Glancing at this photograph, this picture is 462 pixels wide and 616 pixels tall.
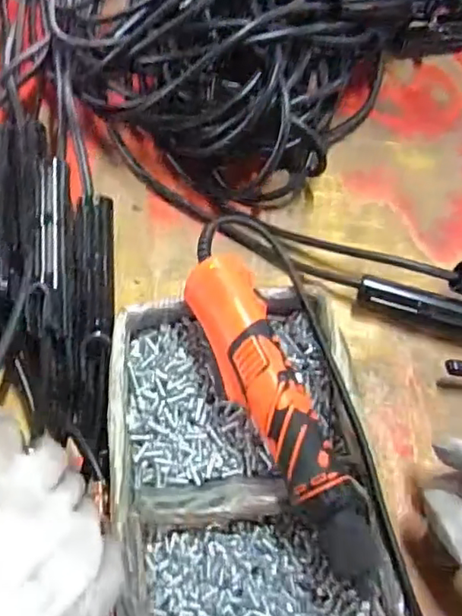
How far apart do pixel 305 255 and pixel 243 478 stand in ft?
0.733

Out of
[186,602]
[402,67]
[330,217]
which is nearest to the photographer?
[186,602]

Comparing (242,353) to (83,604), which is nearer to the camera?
(83,604)

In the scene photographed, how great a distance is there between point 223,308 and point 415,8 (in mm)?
481

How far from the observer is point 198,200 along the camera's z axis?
22.57 inches

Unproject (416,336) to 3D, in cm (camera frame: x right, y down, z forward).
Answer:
(16.0, 2.3, 51.7)

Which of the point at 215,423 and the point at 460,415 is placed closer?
the point at 215,423

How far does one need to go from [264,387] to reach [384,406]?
0.148 metres

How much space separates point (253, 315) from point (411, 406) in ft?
0.560

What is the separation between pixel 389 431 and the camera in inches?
19.14

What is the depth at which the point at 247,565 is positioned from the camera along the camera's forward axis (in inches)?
16.03

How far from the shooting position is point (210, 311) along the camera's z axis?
42.7 cm

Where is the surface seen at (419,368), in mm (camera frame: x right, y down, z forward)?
(161, 50, 512)

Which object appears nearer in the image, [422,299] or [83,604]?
[83,604]

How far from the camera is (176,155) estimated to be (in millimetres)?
591

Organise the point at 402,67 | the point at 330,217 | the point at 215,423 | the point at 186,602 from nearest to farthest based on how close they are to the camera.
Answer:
the point at 186,602 → the point at 215,423 → the point at 330,217 → the point at 402,67

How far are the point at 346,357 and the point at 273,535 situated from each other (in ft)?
0.451

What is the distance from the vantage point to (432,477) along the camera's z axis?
1.525ft

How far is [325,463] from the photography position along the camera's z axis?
1.245ft

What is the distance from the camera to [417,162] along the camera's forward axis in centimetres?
61.8

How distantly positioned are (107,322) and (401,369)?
250mm

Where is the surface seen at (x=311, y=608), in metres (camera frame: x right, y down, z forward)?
(0.052, 0.191, 0.401)

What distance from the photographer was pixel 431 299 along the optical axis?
518 millimetres
